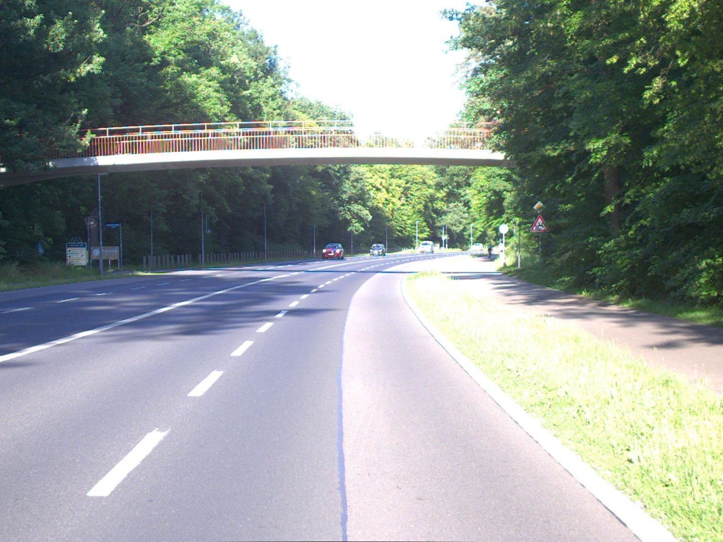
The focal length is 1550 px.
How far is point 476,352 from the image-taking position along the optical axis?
2189 cm

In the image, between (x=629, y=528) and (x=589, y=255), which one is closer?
(x=629, y=528)

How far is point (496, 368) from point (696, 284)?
1525 centimetres

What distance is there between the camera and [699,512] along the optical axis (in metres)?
8.63

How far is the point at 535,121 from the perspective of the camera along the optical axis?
46.6 meters

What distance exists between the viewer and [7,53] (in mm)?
77873

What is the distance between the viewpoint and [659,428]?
1208 cm

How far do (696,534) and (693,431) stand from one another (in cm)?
375

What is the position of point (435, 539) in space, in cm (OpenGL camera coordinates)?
(38, -137, -794)

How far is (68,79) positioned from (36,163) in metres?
4.37

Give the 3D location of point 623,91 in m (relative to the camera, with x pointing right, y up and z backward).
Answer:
(5.74, 3.91, -33.95)

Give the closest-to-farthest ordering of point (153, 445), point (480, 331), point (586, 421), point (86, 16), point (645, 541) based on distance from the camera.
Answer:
point (645, 541), point (153, 445), point (586, 421), point (480, 331), point (86, 16)

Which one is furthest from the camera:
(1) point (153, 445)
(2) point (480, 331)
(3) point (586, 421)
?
(2) point (480, 331)

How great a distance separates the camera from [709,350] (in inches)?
849

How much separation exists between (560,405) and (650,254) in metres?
24.9

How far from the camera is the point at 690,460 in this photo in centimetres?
1073

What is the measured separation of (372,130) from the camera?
75.5 meters

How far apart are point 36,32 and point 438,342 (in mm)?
43451

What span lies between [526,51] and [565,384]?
30.0 meters

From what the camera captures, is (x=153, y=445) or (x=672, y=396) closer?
(x=153, y=445)

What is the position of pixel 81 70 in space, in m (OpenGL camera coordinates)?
(-12.34, 8.79, -67.97)

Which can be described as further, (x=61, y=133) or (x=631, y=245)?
(x=61, y=133)

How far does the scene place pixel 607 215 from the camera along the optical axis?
4321cm
